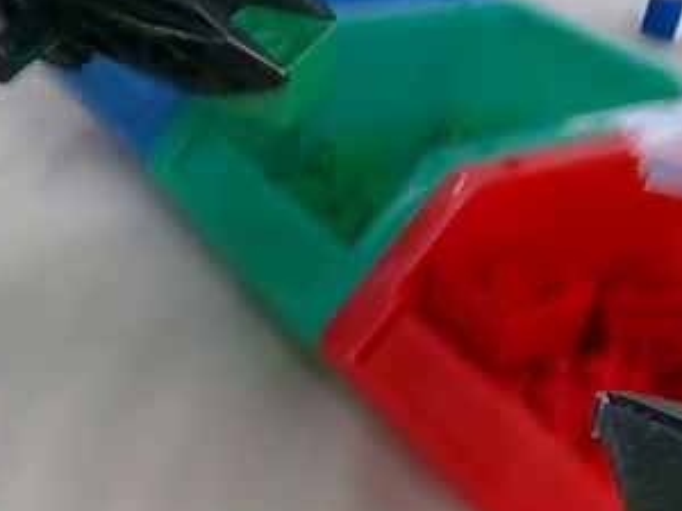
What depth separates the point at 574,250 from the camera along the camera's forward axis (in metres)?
0.303

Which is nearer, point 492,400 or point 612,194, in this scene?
point 492,400

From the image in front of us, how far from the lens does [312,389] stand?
29.9 centimetres

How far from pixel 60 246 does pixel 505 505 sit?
214mm

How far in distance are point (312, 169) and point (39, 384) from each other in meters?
0.145

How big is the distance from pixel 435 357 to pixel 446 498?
47mm

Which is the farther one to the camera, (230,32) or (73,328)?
(73,328)

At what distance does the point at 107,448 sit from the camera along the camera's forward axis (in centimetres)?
26.4

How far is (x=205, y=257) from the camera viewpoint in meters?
0.359

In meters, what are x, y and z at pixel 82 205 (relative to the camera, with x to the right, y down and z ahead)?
(-0.111, -0.022, 0.384)

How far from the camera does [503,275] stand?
10.12 inches

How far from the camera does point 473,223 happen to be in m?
0.266

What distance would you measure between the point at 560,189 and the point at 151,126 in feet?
0.513

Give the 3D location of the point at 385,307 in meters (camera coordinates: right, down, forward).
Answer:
(0.012, 0.015, 0.258)

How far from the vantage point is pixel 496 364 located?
24.7 cm

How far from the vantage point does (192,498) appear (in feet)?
0.828

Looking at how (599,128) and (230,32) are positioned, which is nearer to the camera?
(230,32)

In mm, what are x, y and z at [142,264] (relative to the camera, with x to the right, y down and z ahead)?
(-78, 4, 351)

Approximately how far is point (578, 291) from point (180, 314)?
14.3cm

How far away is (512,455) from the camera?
0.747 ft

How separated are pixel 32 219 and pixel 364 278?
0.567 feet
